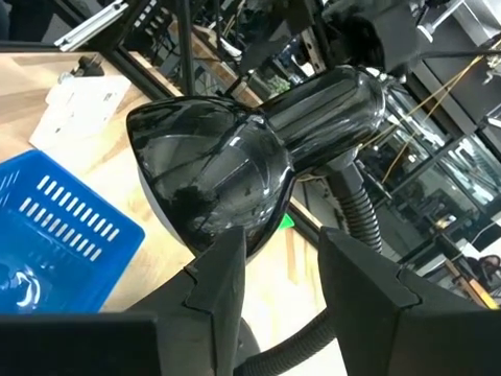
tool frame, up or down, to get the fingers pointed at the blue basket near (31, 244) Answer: Down.
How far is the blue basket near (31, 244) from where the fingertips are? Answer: 25.5 cm.
